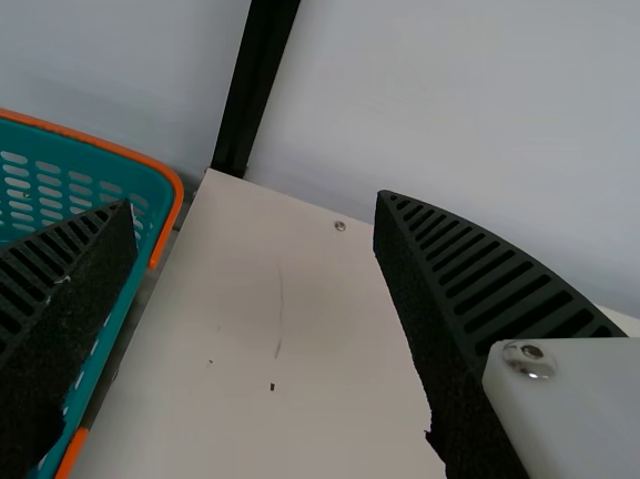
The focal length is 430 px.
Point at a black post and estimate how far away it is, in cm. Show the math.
Pixel: (265, 46)
Edge pixels: (239, 50), (279, 63)
Apparent size = sqrt((279 - 239)^2 + (63 - 50)^2) = 42 px
True size: about 4.3 cm
Distance = focal length * true size / apparent size = 430 * 4.3 / 42 = 44.0 cm
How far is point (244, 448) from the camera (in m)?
0.363
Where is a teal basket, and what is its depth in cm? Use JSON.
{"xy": [73, 138], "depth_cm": 46.8}
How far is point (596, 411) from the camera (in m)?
0.060
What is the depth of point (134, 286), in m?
0.353
